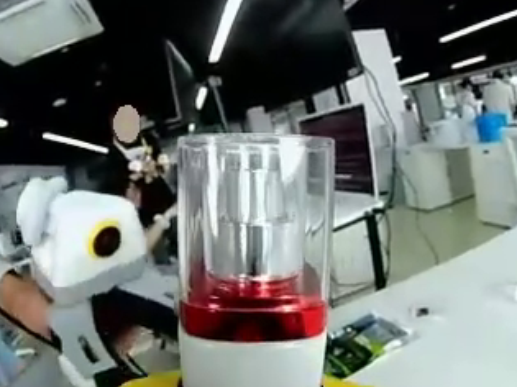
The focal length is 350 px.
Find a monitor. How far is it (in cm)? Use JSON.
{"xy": [345, 123], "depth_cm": 80.6}
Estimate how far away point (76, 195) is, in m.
0.217
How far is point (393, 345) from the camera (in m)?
0.451
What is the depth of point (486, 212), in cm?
264.1
